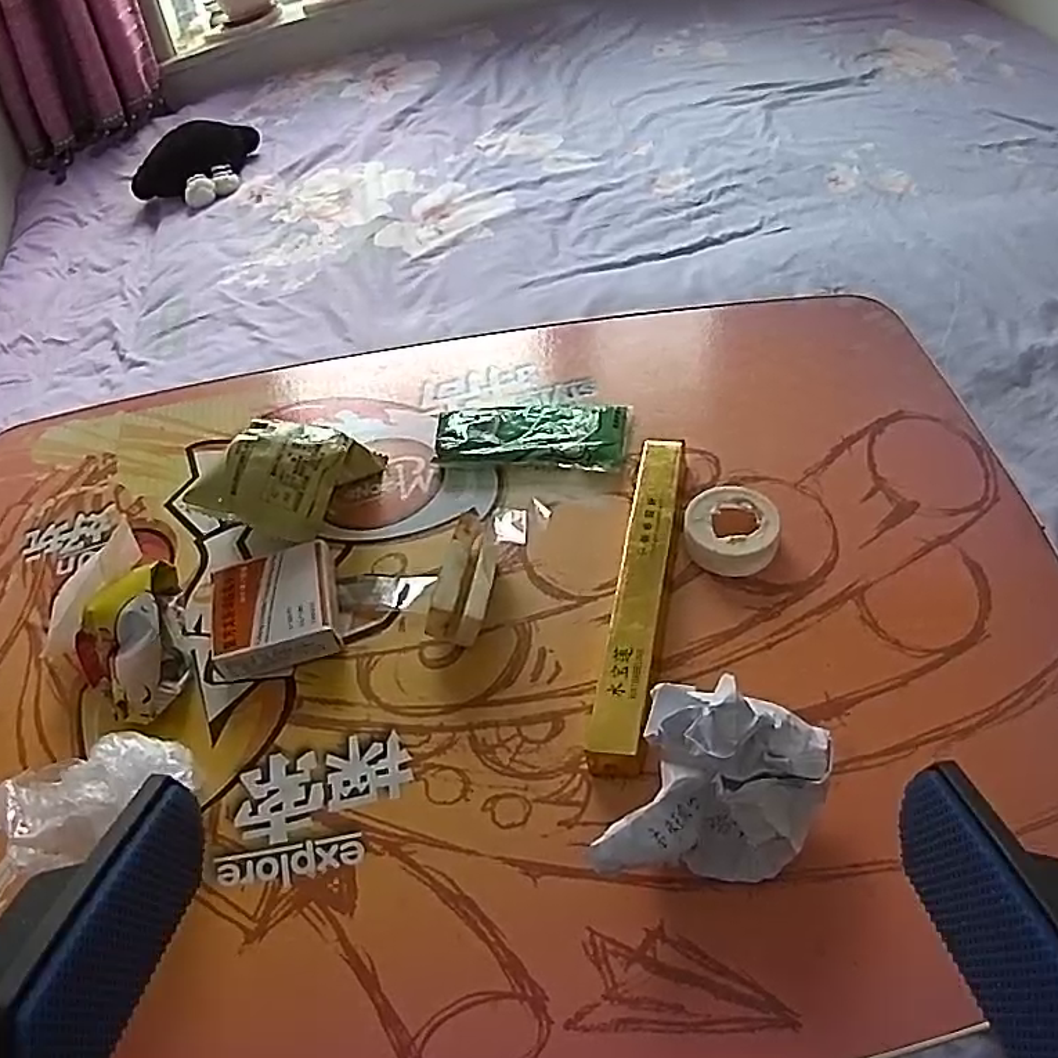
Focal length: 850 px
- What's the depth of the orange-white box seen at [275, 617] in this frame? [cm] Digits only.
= 31.7
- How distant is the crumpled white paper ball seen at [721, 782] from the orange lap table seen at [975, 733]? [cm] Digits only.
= 11.0
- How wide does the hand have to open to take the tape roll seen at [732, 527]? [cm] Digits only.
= 4.0
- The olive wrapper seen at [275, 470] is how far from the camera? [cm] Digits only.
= 33.7
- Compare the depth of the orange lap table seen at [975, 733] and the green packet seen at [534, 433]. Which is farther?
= green packet
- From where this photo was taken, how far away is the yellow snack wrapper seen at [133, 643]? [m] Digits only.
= 0.305
